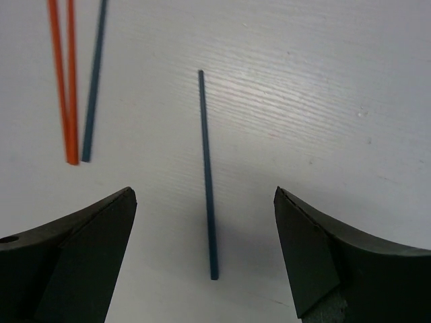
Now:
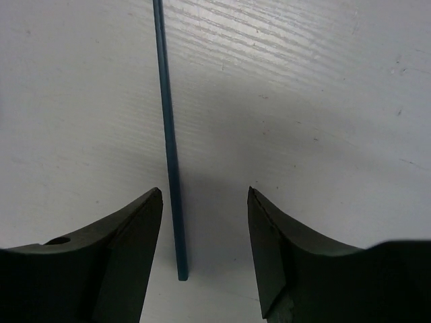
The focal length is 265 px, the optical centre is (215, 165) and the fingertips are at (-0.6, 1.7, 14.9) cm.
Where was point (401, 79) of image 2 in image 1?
[366, 119]
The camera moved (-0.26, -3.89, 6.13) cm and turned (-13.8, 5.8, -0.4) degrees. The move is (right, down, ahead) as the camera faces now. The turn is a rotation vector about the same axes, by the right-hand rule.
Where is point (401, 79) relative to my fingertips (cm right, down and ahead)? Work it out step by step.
Match in image 1: (366, 119)
Lens distortion: small
Without the rotation = (366, 119) rotated by (13.8, -5.8, 0.4) degrees = (342, 54)
Shift in x = 342 − 401 = -59 px
Pixels from centre = 342 − 215 = 127 px
Depth = (focal length × move right − pixels from centre × move ahead) ÷ shift = (265 × (-0.26) − 127 × 6.13) ÷ (-59) = (-68.9 − 778.51) ÷ (-59) = -847.41 ÷ (-59) = 14.4 cm
Right of the camera = (x − centre x) × depth ÷ focal length = (401 − 215) × 14.4 ÷ 265 = 10.1 cm
Down from the camera = (y − centre y) × depth ÷ focal length = (79 − 165) × 14.4 ÷ 265 = -4.7 cm
From the fingertips = (right, down, depth) − fingertips = (10.1, -4.7, 14.4) − (-0.6, 1.7, 14.9) = (10.7, -6.4, -0.5) cm
Would closing now pinch that exact spot? no
